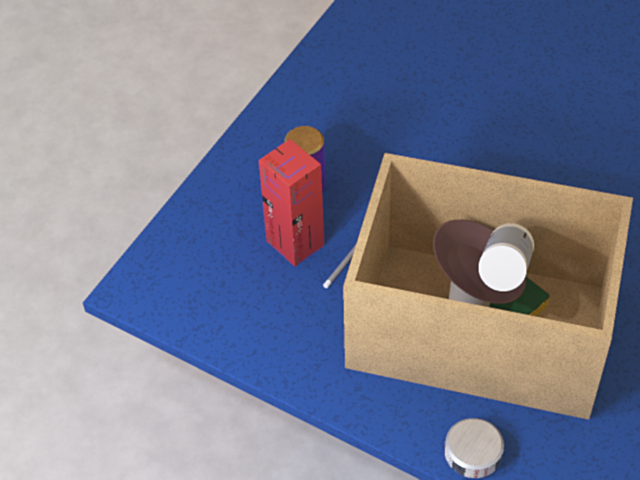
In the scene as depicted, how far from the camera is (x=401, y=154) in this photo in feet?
7.487

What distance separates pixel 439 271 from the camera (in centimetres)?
212.1

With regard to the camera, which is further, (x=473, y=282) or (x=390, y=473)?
(x=390, y=473)

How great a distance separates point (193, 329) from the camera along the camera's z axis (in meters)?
2.067

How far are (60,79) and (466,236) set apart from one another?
159.4 centimetres

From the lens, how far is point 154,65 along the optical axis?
3.297m

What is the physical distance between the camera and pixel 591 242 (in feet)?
6.597

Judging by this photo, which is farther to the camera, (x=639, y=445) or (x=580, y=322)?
(x=580, y=322)

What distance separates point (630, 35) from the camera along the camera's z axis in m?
2.449

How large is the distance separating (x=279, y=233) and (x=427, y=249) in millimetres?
247

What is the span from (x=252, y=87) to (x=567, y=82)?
1.069 m

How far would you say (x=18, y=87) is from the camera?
3.262 metres

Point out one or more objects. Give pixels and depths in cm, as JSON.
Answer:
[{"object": "box", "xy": [292, 202], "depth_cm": 200.7}, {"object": "plate", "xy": [463, 259], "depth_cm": 198.6}]

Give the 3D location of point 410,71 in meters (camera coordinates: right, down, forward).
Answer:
(0.169, -0.314, 2.407)

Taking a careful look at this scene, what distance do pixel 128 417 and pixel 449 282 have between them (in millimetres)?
882

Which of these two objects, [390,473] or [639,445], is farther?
[390,473]

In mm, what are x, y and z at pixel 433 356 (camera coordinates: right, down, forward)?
(169, 174, 1924)

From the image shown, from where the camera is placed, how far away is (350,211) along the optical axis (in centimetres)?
220.6
